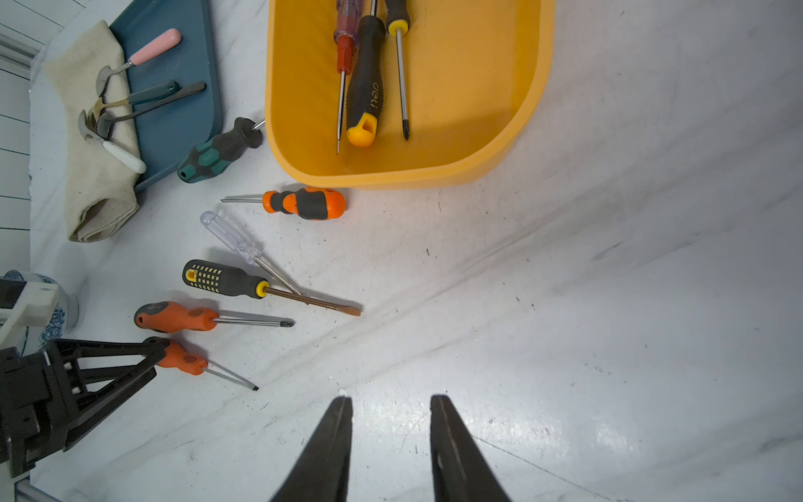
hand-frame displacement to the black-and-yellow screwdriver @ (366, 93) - 2cm to the left, 9cm up, 16cm forward
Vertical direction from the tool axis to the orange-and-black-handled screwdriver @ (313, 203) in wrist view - Up
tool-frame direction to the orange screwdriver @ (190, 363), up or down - Down
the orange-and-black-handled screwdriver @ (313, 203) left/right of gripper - Left
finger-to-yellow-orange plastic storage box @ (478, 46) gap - 21cm
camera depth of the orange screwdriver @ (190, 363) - 29cm
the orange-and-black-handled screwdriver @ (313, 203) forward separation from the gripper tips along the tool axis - 15cm
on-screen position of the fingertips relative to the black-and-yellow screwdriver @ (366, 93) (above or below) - Below
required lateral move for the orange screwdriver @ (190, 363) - Left
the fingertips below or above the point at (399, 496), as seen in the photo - Above
